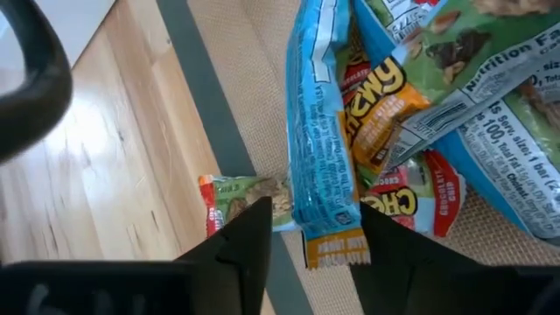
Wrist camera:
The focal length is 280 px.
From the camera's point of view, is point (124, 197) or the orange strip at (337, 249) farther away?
Point (124, 197).
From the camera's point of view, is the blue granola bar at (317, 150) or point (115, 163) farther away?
Point (115, 163).
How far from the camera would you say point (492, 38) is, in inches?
3.1 in.
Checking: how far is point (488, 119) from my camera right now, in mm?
92 mm.
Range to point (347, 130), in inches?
3.7 in.
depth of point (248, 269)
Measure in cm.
6.7 cm.
